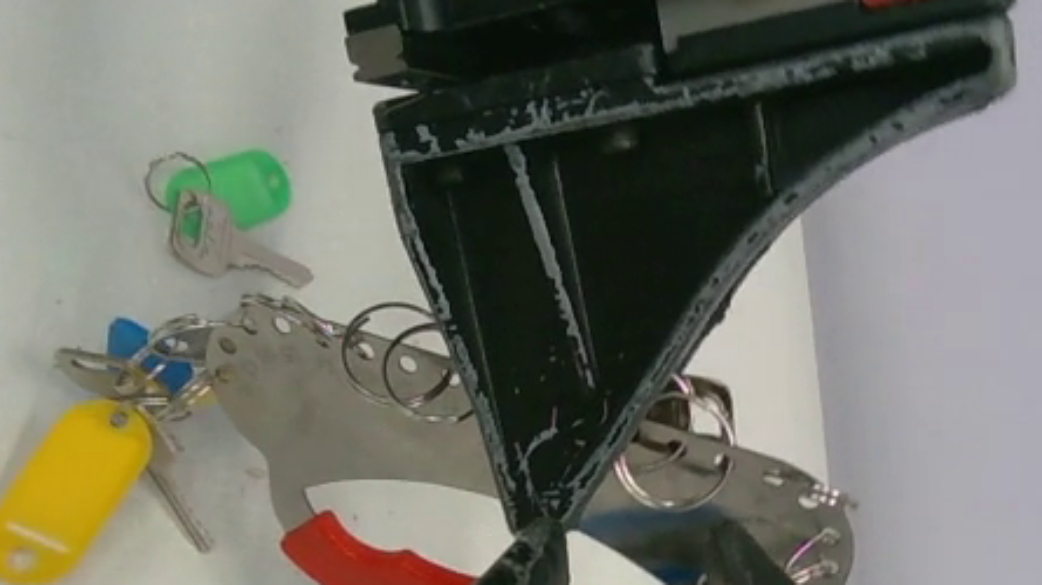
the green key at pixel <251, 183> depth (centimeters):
29.7
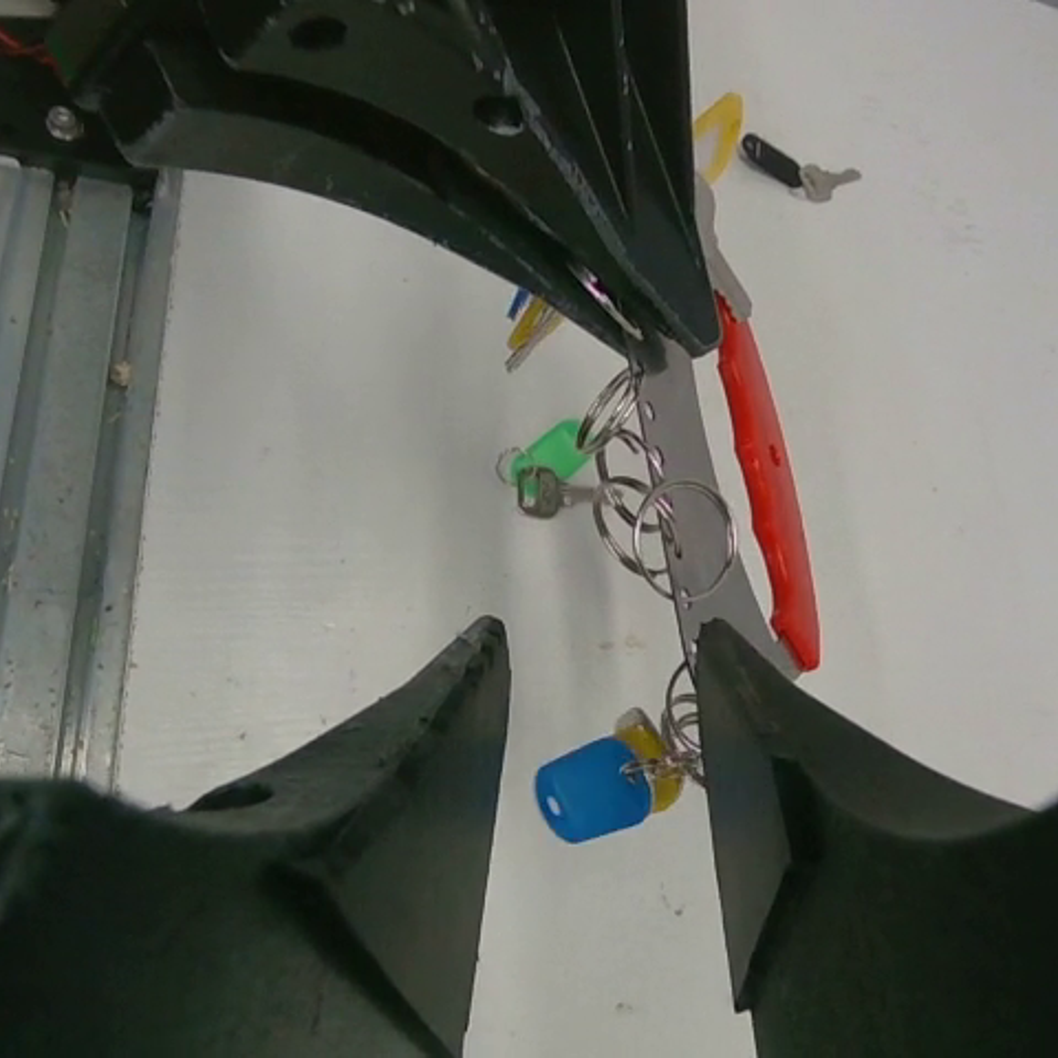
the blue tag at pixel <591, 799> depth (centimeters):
20.0
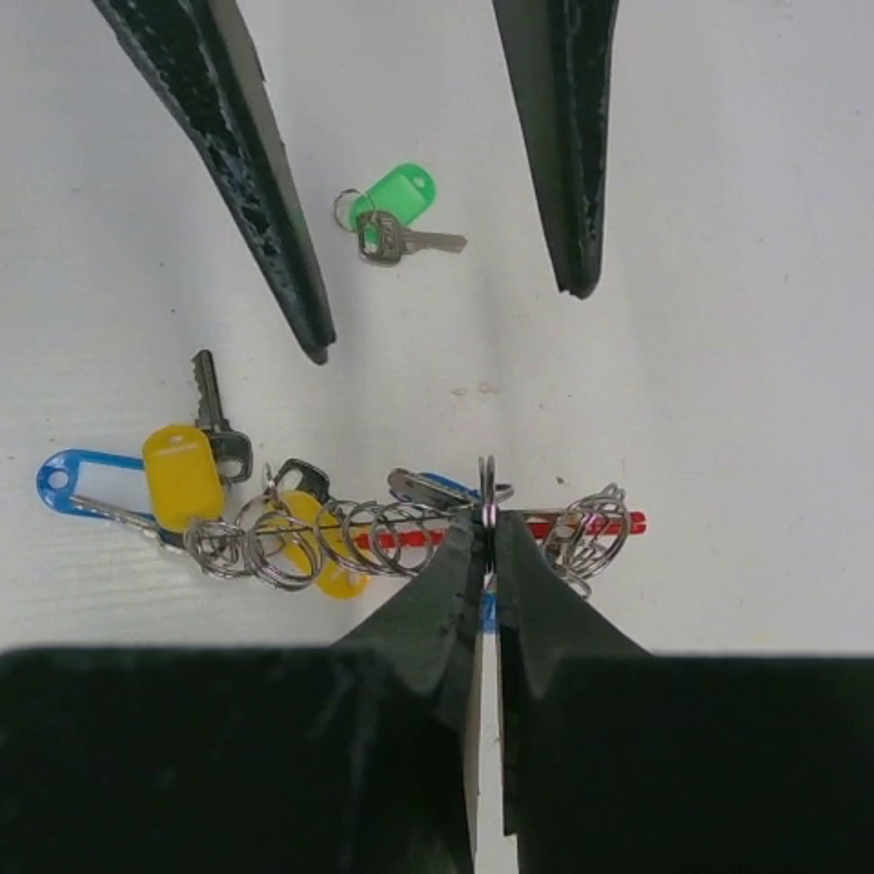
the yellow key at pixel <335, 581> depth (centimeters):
26.3
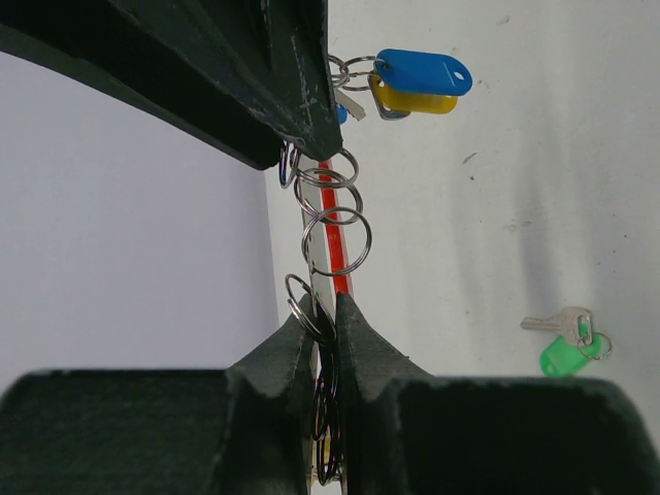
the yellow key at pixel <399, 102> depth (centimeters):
17.2
